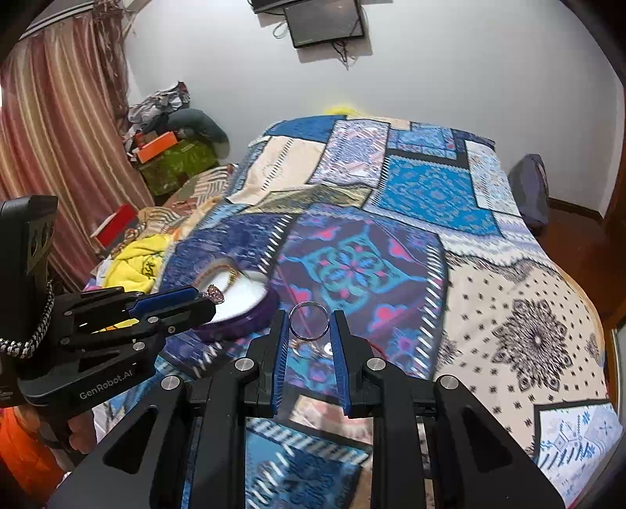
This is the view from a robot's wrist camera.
From the camera's point of view, which is nearer: the point at (159, 338) or the point at (323, 365)? -> The point at (159, 338)
Estimate the distance that separates the bed seen at (488, 313) and the point at (251, 99). Give it in centimeters. -> 167.3 centimeters
In this image, is the point at (229, 162) over 430 centimeters away from the camera? -> No
From the point at (204, 344), how far is the point at (431, 376) (centimeters)? -> 23.7 centimeters
Report the depth value at the bed seen at (488, 313). Give it in centimeters. -> 18.8 centimeters
Verify: the point at (204, 344) has smaller depth from the camera than the point at (251, 99). -> Yes
